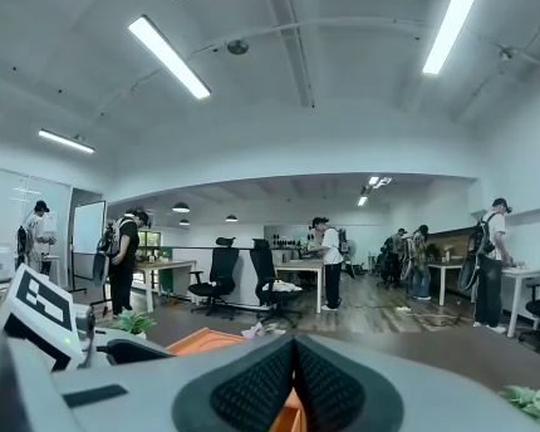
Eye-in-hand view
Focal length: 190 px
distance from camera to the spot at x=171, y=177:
3.72 metres
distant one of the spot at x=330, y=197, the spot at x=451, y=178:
the spot at x=330, y=197
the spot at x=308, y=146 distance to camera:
2.91 metres
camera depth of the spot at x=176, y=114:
3.58 metres
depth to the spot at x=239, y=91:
2.95 metres
